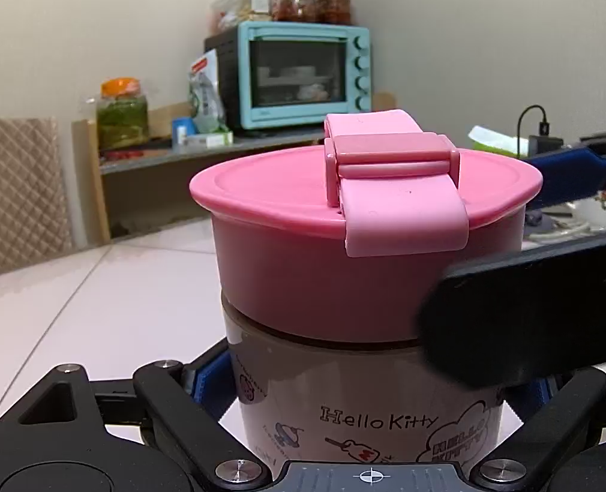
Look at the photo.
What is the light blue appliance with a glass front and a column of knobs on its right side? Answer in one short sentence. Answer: It is a toaster oven.
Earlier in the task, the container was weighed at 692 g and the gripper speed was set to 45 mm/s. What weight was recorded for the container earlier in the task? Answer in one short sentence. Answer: The container was weighed at 692 g.
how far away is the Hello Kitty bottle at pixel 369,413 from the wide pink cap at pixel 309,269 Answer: 3.4 cm
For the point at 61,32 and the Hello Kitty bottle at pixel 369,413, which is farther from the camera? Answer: The point at 61,32 is the farther one.
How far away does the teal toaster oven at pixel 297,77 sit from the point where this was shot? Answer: The teal toaster oven at pixel 297,77 sits about 123.9 cm away.
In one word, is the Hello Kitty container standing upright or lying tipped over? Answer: Upright
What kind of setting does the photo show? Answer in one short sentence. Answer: It shows an indoor room with pale walls and a shelf of household items in the background.
